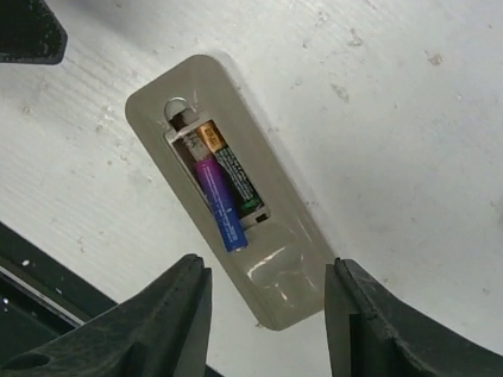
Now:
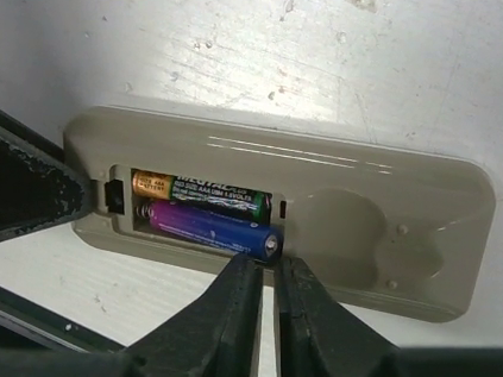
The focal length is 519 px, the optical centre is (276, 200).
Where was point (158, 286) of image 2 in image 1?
[138, 240]
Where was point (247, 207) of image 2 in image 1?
[246, 198]
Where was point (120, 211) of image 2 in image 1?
moved
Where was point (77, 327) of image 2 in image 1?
[50, 261]
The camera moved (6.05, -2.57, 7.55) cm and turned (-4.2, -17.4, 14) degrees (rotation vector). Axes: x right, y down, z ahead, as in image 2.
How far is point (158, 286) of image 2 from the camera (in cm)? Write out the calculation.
Match in image 1: (138, 240)
Lens distortion: small
Corrected for the turn = (138, 240) rotated by (4.2, 17.4, -14) degrees = (306, 214)
Shift in x = 306 - 158 = 148 px
Pixels from centre = 306 - 276 = 30 px
Depth = (focal length × move right - pixels from centre × move ahead) / shift = (519 × 6.05 - 30 × 7.55) / 148 = (3139.95 - 226.5) / 148 = 2913.45 / 148 = 19.7 cm
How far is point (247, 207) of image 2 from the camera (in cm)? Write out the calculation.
Match in image 1: (246, 198)
Lens distortion: small
Corrected for the turn = (246, 198) rotated by (4.2, 17.4, -14) degrees = (400, 147)
Shift in x = 400 - 247 = 153 px
Pixels from centre = 400 - 276 = 124 px
Depth = (focal length × move right - pixels from centre × move ahead) / shift = (519 × 6.05 - 124 × 7.55) / 153 = (3139.95 - 936.2) / 153 = 2203.75 / 153 = 14.4 cm
